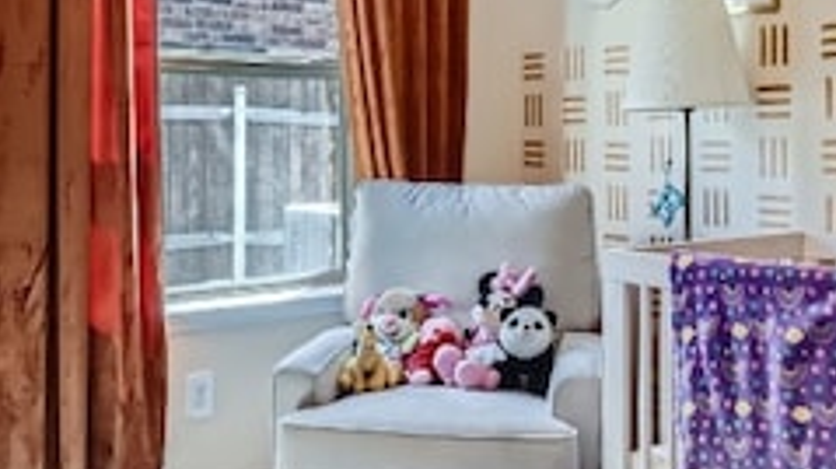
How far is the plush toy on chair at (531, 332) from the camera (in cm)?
261.7
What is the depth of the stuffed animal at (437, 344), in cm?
264.8
